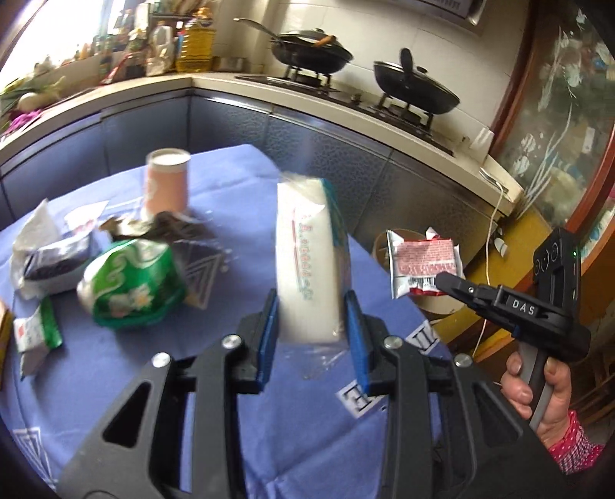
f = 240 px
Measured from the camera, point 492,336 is 0.405 m away.
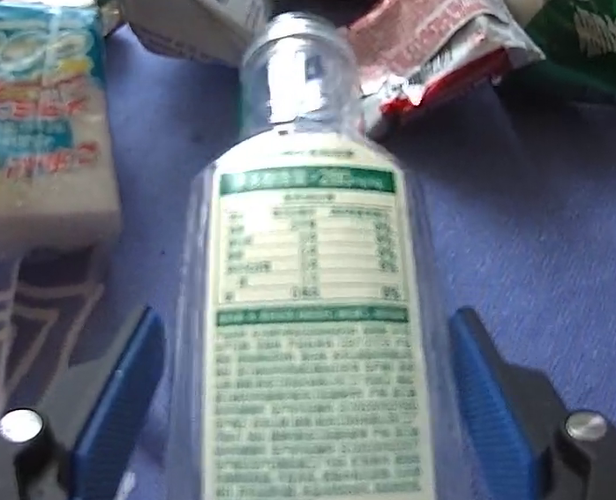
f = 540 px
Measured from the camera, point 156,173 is 0.194 m away.
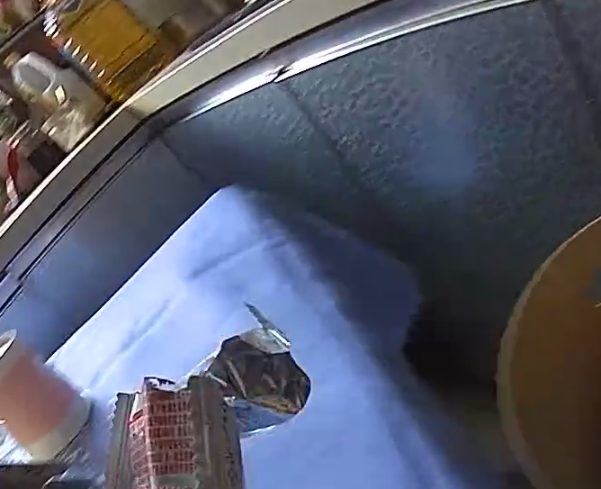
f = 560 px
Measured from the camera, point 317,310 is 0.303 m away.
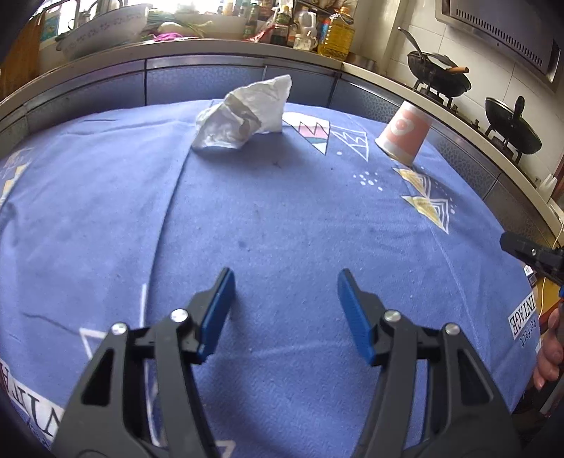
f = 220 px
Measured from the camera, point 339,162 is 0.248 m away.
